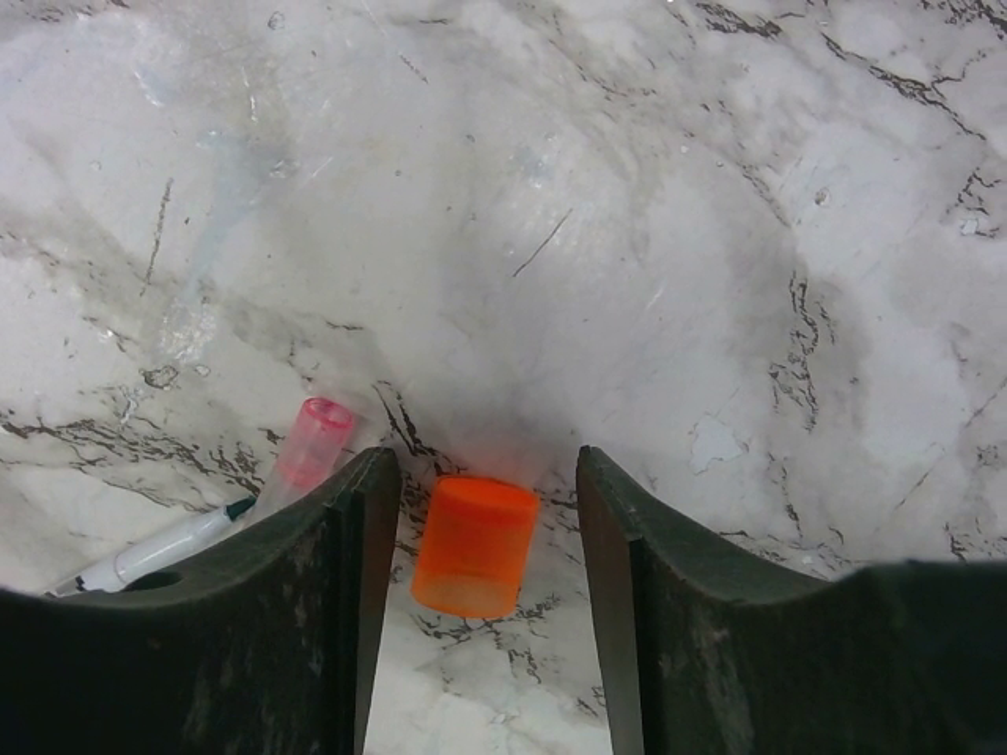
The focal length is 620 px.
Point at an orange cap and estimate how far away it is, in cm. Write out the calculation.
Pixel: (480, 519)
Endpoints: (458, 615), (489, 481)
Apparent span = √((489 − 458)² + (615 − 481)²) = 138 px
Physical span ≈ 3.4 cm
Depth = focal length × physical span / apparent span = 620 × 3.4 / 138 = 15.3 cm
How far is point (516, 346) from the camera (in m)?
0.148
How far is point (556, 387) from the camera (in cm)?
15.2
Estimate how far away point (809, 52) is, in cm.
13.5
